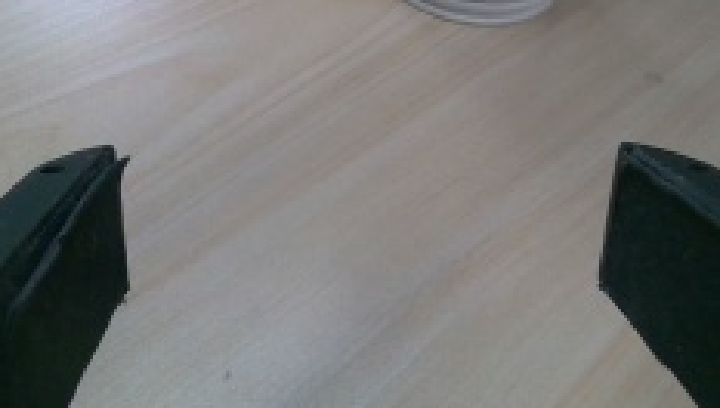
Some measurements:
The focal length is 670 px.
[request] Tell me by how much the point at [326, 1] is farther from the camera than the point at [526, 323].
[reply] 2.7 in
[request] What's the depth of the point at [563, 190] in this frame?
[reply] 8.0 in
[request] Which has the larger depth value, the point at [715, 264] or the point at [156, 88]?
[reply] The point at [156, 88]
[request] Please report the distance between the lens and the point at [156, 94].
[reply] 8.0 in
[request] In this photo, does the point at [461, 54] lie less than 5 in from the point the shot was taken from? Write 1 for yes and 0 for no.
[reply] 0
